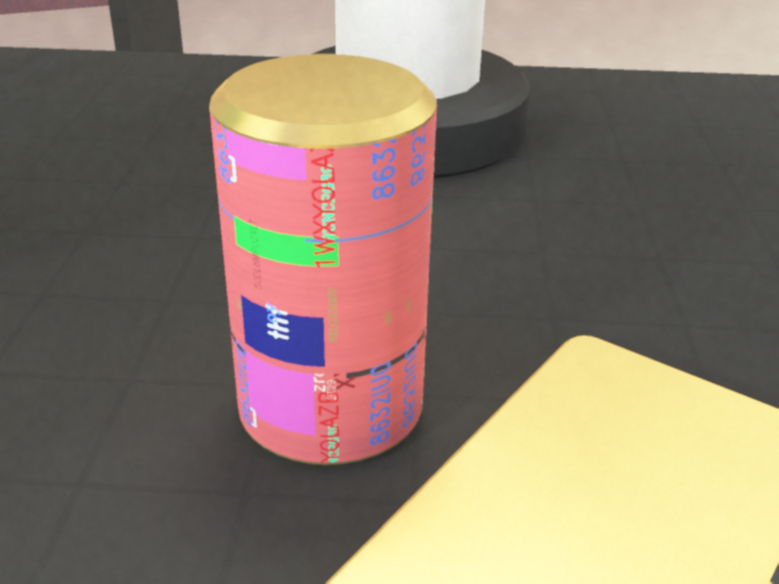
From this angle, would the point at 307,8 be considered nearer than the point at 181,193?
No

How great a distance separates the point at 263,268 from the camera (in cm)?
26.5

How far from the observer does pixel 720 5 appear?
3.723 metres

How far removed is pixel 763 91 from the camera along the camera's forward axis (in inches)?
24.22

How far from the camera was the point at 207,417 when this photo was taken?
0.326 meters

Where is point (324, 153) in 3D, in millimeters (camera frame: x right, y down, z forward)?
(-17, -37, 240)

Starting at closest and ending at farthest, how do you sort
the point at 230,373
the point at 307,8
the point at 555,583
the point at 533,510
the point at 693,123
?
the point at 555,583 < the point at 533,510 < the point at 230,373 < the point at 693,123 < the point at 307,8

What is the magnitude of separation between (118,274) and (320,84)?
0.180 metres

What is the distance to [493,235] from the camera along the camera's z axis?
17.39 inches

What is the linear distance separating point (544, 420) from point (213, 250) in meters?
0.188

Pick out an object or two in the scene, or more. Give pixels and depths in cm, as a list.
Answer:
- can [326, 250]: 25.7 cm

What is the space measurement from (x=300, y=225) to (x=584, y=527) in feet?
0.400

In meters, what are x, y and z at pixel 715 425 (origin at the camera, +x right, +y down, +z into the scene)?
(0.110, 0.045, 0.309)

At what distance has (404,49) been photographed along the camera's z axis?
18.87 inches

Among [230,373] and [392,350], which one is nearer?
[392,350]

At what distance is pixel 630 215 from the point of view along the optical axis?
461mm

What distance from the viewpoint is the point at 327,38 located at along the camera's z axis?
3269 mm

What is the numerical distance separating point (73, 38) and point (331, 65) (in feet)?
10.652
